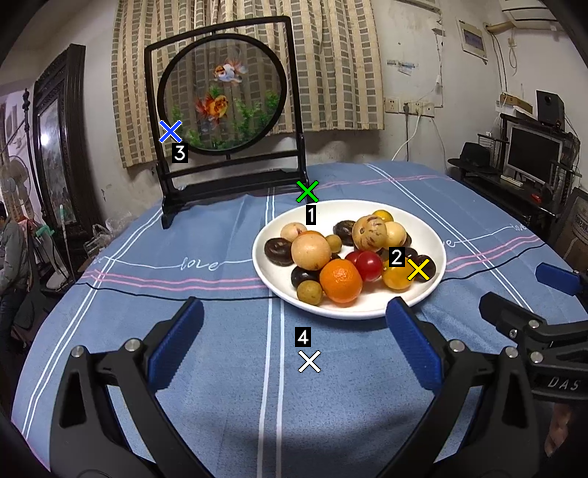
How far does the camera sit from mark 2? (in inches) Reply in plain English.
The camera is 8.9 inches from mark 2.
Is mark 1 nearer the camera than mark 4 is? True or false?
False
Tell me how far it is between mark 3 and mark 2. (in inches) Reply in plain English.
21.5 inches
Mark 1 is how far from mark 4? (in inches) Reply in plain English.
Looks like 14.9 inches.
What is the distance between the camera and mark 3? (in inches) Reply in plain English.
Roughly 16.8 inches.
